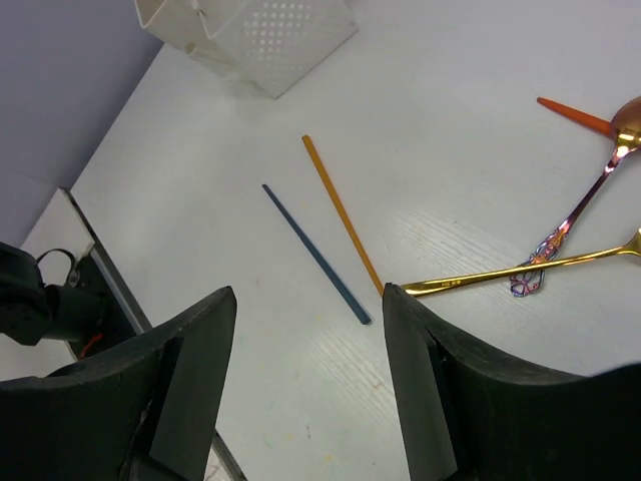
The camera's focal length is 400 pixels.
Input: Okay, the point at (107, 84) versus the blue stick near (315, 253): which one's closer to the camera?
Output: The blue stick near (315, 253), I think.
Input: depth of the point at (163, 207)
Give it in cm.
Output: About 49.0 cm.
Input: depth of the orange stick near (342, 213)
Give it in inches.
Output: Roughly 13.7 in.
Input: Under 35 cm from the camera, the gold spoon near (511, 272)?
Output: Yes.
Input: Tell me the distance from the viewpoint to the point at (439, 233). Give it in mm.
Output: Somewhere near 300 mm.
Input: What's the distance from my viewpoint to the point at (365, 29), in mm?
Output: Maybe 401 mm.
